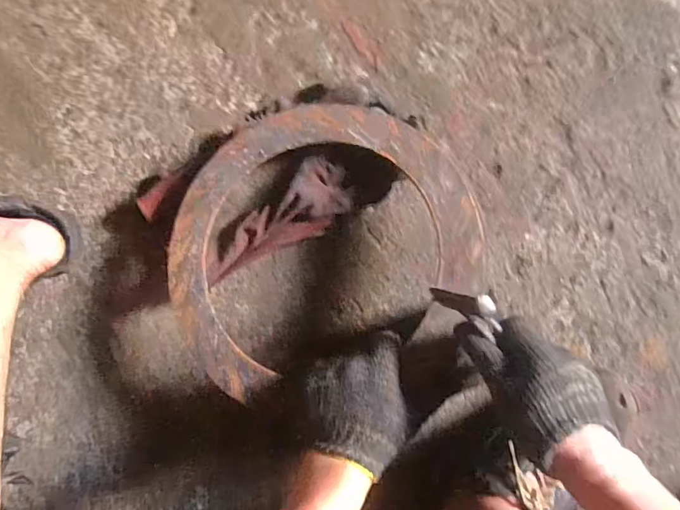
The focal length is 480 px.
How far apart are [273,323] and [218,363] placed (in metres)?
0.106

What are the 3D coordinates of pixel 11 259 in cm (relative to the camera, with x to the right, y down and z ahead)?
(-38.7, 0.6, 56.0)

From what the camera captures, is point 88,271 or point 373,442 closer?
point 373,442

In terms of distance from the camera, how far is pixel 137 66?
643 mm

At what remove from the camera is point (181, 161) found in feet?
2.056

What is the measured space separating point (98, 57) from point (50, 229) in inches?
9.68

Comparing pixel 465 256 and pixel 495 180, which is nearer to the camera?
pixel 465 256

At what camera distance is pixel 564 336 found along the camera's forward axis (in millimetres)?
551

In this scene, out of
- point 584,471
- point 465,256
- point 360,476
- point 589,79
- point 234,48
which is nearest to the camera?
point 584,471

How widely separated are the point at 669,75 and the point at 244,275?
1.820 ft

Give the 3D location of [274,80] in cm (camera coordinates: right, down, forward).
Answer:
(-8.4, -22.4, 61.3)

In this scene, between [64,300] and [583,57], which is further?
[64,300]

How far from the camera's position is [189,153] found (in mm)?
627

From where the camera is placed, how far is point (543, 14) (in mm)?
569

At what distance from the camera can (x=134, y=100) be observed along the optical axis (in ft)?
2.117

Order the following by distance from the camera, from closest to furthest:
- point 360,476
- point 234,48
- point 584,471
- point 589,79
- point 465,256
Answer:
point 584,471 → point 360,476 → point 465,256 → point 589,79 → point 234,48

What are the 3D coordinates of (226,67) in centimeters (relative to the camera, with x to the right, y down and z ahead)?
(-14.8, -24.5, 62.2)

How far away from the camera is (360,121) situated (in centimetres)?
54.6

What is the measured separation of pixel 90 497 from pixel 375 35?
713 millimetres

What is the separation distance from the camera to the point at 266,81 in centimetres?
61.5

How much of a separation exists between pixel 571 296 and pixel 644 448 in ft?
0.607

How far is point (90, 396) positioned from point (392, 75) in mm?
582

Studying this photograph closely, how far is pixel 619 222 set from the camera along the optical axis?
0.552 metres
